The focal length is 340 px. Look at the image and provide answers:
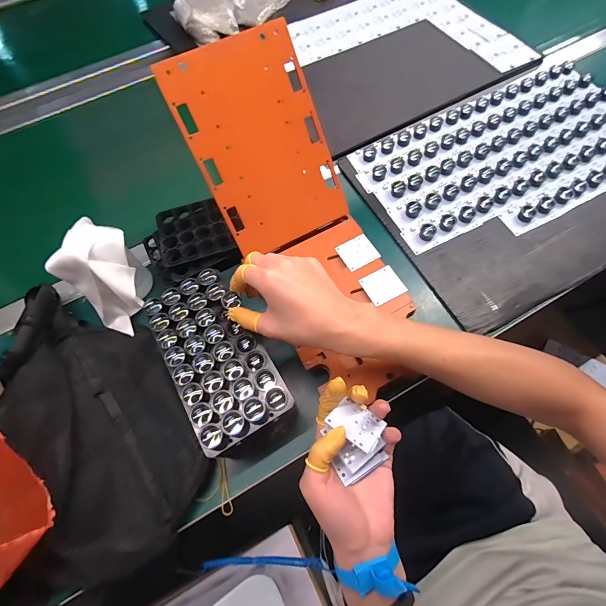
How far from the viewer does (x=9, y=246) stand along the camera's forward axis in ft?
2.39

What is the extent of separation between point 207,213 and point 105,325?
20.8 cm

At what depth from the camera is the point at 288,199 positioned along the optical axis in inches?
17.57

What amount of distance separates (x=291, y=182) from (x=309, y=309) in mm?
206

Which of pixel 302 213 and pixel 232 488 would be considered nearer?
pixel 232 488

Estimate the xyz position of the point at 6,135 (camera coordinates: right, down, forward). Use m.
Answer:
(-0.583, -0.330, 0.671)

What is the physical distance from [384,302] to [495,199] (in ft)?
0.83

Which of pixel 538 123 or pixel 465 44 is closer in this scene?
pixel 538 123

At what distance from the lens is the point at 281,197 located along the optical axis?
0.44m

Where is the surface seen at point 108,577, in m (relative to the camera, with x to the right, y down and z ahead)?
(-0.188, 0.265, 0.324)

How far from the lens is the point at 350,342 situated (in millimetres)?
312

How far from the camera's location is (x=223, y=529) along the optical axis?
0.70 metres

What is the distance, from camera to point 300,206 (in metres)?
0.46

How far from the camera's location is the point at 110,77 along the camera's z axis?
28.00 inches

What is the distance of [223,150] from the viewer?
1.321ft

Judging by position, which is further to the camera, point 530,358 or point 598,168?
point 598,168

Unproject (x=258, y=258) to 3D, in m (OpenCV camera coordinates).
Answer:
(-0.046, -0.046, 0.350)

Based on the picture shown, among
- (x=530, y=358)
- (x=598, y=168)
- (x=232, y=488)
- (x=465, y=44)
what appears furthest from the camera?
(x=465, y=44)

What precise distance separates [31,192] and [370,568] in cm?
89.3

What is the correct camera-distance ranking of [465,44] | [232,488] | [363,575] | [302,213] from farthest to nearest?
1. [465,44]
2. [302,213]
3. [232,488]
4. [363,575]

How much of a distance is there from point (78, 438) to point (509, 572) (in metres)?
0.54

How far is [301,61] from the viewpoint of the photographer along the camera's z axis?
675mm
